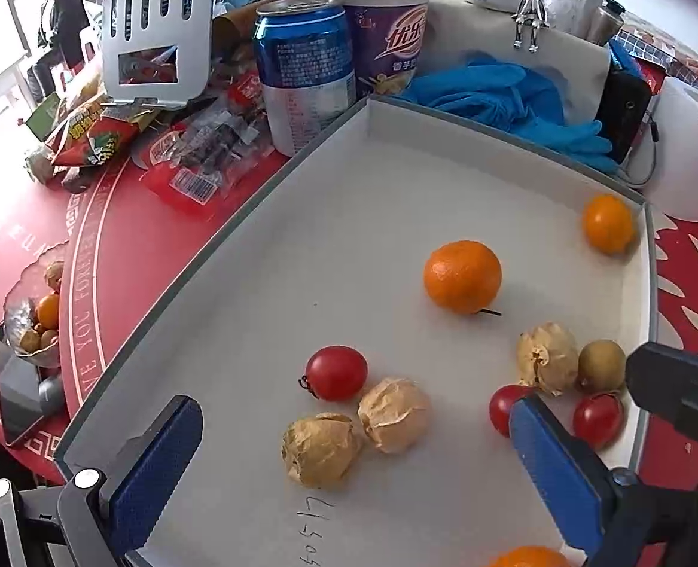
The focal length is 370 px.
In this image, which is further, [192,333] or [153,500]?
[192,333]

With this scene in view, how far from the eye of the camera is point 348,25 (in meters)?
0.189

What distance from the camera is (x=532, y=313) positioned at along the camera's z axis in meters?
0.171

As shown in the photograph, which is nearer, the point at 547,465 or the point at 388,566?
the point at 547,465

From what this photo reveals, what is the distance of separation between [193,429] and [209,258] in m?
0.091

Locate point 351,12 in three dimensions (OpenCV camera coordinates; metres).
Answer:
(0.001, -0.177, 0.193)

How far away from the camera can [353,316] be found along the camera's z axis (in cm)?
17.6

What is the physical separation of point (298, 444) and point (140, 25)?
0.313 metres

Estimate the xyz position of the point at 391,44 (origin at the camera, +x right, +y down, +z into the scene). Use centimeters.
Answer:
(2.8, -16.5, 21.3)

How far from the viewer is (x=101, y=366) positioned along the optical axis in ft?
0.557

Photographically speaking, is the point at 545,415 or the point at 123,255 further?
the point at 123,255

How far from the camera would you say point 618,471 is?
59mm

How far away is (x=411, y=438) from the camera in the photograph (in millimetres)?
128

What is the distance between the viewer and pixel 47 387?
0.225 meters

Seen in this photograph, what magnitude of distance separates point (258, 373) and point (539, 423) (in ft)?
0.396

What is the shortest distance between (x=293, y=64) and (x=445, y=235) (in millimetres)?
136

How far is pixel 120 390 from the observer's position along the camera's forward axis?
138 mm

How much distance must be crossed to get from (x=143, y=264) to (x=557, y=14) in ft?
1.130

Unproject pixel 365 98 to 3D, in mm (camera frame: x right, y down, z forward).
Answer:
(11, -130, 235)

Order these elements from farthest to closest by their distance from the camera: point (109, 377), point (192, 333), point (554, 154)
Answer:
point (554, 154)
point (192, 333)
point (109, 377)

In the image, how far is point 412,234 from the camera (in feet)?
0.670

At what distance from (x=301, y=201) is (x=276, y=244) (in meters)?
0.031

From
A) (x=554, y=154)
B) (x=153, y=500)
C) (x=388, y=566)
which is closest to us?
(x=153, y=500)
